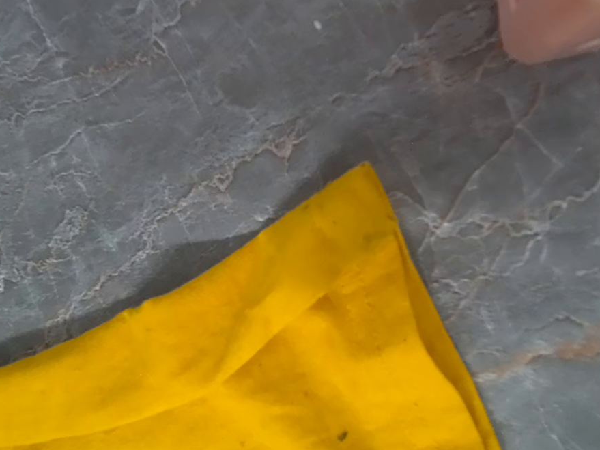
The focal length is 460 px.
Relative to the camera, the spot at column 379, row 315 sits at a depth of 5.7 in.
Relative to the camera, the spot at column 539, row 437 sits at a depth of 5.8 in.
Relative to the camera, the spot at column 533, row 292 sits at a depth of 5.6 in.
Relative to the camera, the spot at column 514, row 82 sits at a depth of 5.3 in.
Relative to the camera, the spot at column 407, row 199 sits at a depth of 5.7 in.
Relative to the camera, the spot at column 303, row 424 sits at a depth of 6.1 in.
